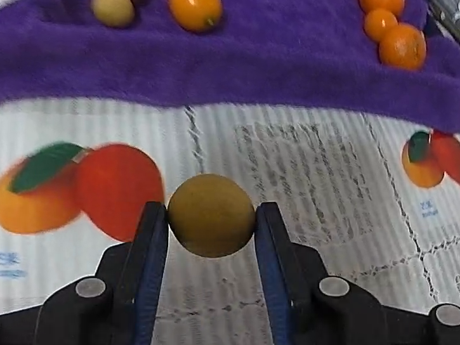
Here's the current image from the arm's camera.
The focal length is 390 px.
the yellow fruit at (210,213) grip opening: 25 mm
